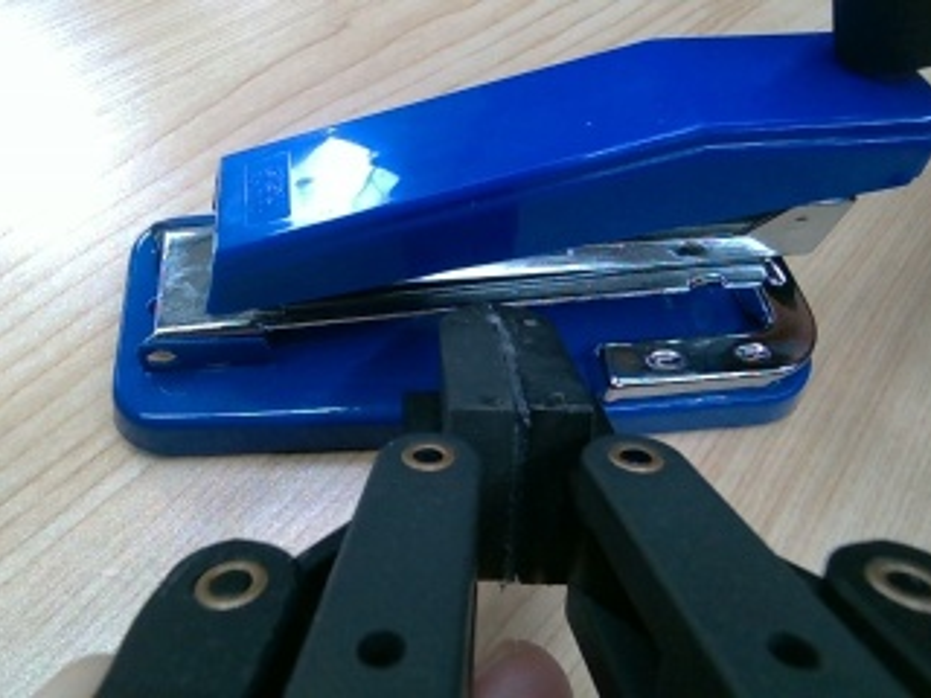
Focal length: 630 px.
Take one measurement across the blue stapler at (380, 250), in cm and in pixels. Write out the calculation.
Real size ≈ 13.1 cm
Edge pixels: (131, 264), (834, 226)
Size in pixels = √((834 − 131)² + (264 − 226)²) = 704 px
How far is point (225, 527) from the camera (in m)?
0.106
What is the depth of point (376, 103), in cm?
17.2
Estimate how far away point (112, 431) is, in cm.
11.3
